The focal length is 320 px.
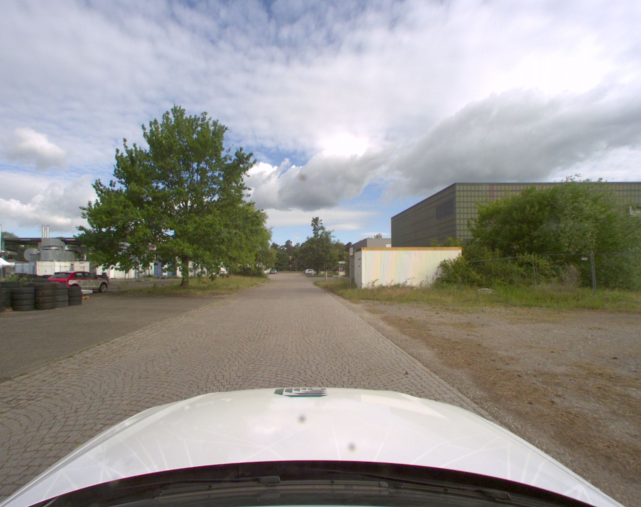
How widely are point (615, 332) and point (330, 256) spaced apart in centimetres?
6713

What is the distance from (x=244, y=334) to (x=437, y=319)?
5761 millimetres

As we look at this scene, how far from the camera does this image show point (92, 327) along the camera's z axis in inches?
312

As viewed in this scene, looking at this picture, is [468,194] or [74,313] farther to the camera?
[468,194]

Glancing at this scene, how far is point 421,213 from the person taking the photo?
44550 mm

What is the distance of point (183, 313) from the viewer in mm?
11205

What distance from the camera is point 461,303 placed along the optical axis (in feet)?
44.7

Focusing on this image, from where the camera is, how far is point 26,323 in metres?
8.16

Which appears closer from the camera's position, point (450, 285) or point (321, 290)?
point (450, 285)

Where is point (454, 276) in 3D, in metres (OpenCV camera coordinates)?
(7.72, 1.36, 19.12)

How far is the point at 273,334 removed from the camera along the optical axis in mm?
7394

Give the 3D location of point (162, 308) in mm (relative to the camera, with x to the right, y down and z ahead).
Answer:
(-6390, 2195, 12217)

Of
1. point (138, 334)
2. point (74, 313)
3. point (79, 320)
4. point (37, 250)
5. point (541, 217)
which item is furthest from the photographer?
point (37, 250)

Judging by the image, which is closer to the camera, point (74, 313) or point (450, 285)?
point (74, 313)

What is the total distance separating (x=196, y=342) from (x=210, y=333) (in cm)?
97

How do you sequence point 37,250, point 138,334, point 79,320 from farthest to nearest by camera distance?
1. point 37,250
2. point 79,320
3. point 138,334

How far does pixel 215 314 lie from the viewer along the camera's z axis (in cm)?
1100

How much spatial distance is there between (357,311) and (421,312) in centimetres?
218

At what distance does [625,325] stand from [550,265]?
36.6ft

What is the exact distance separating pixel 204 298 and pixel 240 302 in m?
3.23

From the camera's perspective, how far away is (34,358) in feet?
16.7

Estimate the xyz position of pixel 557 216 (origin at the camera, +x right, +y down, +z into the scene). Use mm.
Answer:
(13803, -2110, 19959)

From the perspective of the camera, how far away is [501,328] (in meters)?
8.26
